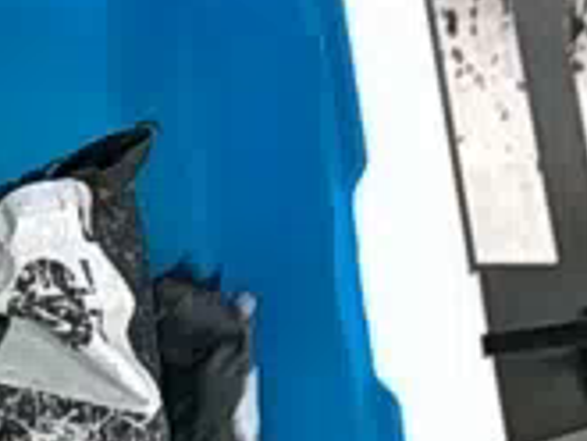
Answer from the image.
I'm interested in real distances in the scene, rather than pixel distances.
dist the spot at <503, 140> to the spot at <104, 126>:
1.922 meters
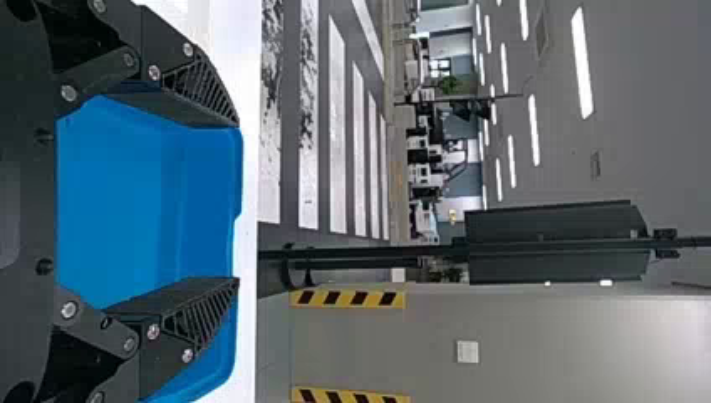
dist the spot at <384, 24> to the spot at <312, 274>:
5.741 meters
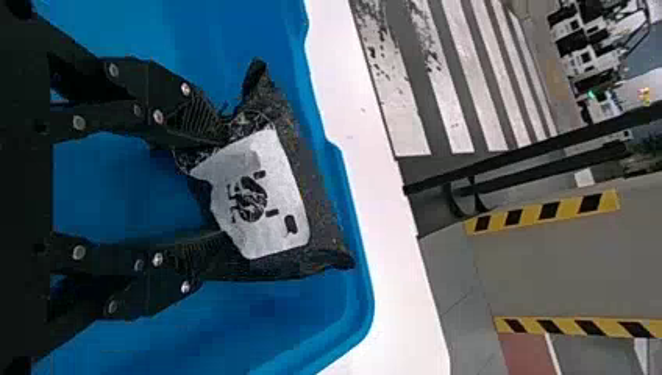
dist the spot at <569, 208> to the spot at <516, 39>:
4.339 meters
